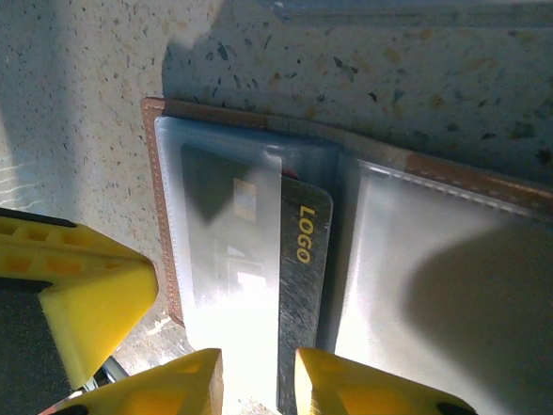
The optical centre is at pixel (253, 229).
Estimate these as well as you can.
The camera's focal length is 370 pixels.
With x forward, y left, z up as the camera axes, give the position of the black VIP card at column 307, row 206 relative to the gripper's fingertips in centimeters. (-0.6, -1.1, 4.0)
